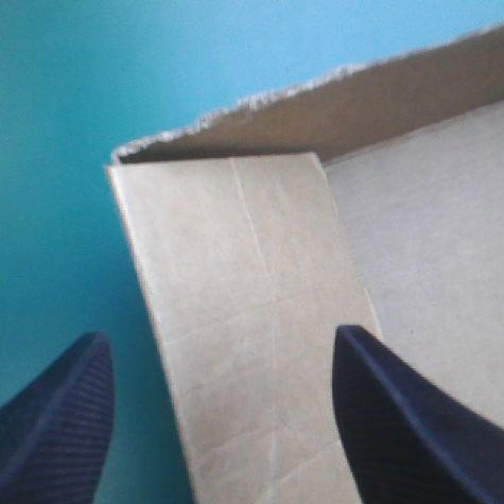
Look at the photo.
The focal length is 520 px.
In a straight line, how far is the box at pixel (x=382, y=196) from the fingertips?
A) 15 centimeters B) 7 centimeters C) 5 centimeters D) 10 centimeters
A)
